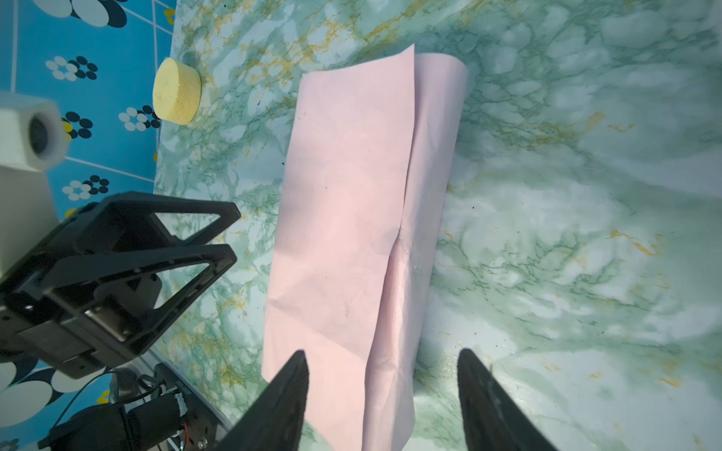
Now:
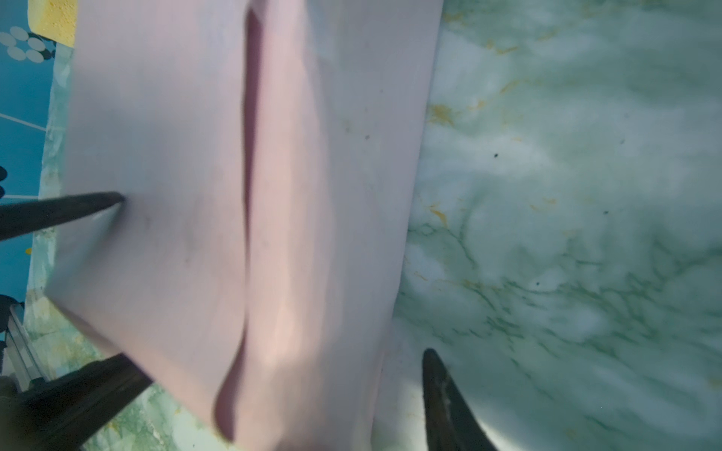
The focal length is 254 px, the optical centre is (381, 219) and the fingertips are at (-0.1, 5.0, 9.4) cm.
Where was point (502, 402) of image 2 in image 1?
[482, 318]
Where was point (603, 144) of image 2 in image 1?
[515, 203]
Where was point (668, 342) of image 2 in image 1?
[542, 282]
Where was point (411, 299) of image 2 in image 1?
[438, 276]
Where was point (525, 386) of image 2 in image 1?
[491, 309]
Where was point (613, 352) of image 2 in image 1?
[524, 289]
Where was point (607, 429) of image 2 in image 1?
[523, 321]
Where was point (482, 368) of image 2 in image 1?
[472, 304]
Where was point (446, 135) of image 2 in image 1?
[450, 197]
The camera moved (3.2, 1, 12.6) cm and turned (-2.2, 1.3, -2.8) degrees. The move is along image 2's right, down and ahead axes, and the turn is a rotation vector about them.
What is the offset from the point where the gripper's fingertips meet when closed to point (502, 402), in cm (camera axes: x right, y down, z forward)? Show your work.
In image 1: (482, 318)
Lens distortion: small
Corrected for the turn = (482, 318) rotated by (2.2, -1.3, 2.8) degrees = (469, 311)
Disparity in y = 311 − 402 = -91 px
Pixels from centre = 311 − 219 = 92 px
Depth = (focal length × move down − pixels from centre × move ahead) / disparity = (254 × 1 − 92 × 12.6) / (-91) = (254 − 1159.2) / (-91) = -905.2 / (-91) = 9.9 cm
Right of the camera ≈ 4.8 cm
Down from the camera ≈ 6.8 cm
From the fingertips = (right, down, depth) − fingertips = (4.8, 6.8, 9.9) − (-0.1, 5.0, 9.4) = (4.9, 1.8, 0.5) cm
Would the fingertips close on that exact spot? maybe
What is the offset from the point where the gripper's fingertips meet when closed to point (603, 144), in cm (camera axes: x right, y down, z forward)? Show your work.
In image 1: (515, 203)
Lens distortion: small
Corrected for the turn = (515, 203) rotated by (2.2, -1.3, 2.8) degrees = (509, 200)
Disparity in x = 509 − 603 = -94 px
Pixels from centre = 509 − 381 = 128 px
Depth = (focal length × move right − pixels from centre × move ahead) / disparity = (254 × 3.2 − 128 × 12.6) / (-94) = (812.8 − 1612.8) / (-94) = -800 / (-94) = 8.5 cm
Right of the camera = (x − centre x) × depth / focal length = (603 − 381) × 8.5 / 254 = 7.4 cm
Down from the camera = (y − centre y) × depth / focal length = (144 − 219) × 8.5 / 254 = -2.5 cm
From the fingertips = (right, down, depth) − fingertips = (7.4, -2.5, 8.5) − (-0.1, 5.0, 9.4) = (7.5, -7.5, -0.9) cm
Would the fingertips close on that exact spot? no
